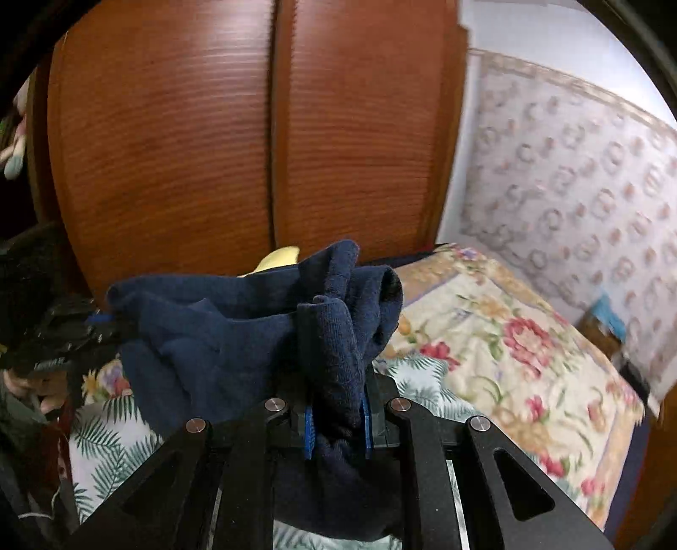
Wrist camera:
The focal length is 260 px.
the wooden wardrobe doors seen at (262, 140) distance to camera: 68.6 cm
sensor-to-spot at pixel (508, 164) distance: 132.1 cm
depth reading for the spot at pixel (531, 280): 139.9 cm
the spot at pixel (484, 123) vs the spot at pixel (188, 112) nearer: the spot at pixel (188, 112)
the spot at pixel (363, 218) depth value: 106.8 cm
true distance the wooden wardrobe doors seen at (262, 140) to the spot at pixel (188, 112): 25.4 cm
